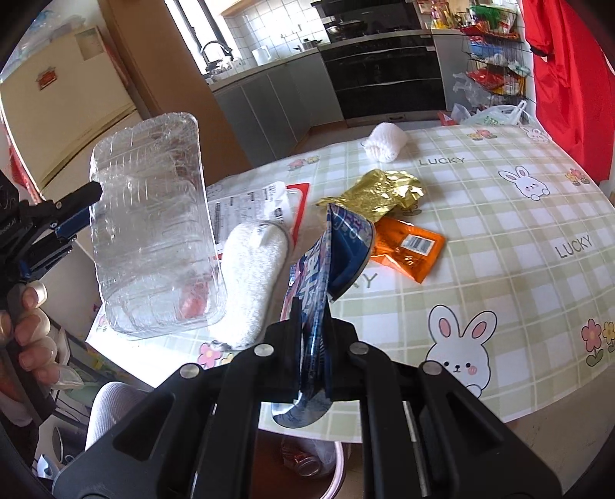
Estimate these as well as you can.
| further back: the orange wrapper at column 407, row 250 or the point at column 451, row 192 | The point at column 451, row 192. |
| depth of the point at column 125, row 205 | 5 inches. |
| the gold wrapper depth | 13 inches. |
